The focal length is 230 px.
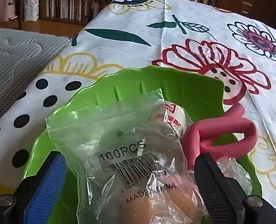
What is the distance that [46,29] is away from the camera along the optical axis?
182.5 cm

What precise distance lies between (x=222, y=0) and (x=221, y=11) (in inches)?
55.31

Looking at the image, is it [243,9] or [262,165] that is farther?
[243,9]

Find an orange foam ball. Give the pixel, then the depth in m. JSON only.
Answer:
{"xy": [154, 218], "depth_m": 0.118}

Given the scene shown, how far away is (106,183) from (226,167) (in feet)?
0.28

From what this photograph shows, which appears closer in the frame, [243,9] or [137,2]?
[137,2]

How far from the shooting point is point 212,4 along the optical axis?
1681 mm

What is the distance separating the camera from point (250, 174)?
0.17m

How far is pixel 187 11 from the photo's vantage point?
0.48 meters

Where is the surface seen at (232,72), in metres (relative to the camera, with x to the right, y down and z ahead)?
(0.147, -0.060, 0.327)

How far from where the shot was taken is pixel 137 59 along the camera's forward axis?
31.5 cm

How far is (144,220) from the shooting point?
0.11 meters

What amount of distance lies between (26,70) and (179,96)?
2.316 ft

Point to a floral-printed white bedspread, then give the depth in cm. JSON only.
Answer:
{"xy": [258, 81], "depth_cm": 32.5}

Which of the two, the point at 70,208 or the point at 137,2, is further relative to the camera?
the point at 137,2

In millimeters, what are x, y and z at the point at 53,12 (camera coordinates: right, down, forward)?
(-804, -937, 1908)

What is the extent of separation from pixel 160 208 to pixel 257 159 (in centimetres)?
15.4

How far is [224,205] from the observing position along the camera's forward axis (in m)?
0.08

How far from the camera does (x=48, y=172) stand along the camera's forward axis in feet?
0.31
